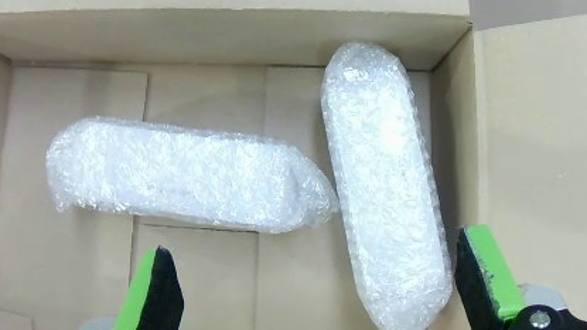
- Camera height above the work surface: 0.37 m
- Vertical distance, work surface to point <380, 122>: 0.08 m
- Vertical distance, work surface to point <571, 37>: 0.13 m
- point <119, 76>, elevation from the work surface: 0.00 m
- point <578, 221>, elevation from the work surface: 0.13 m
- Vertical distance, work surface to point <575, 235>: 0.13 m
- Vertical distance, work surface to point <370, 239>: 0.08 m
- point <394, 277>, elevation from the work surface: 0.08 m
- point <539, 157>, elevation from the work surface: 0.12 m
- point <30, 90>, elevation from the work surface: 0.00 m
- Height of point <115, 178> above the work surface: 0.08 m
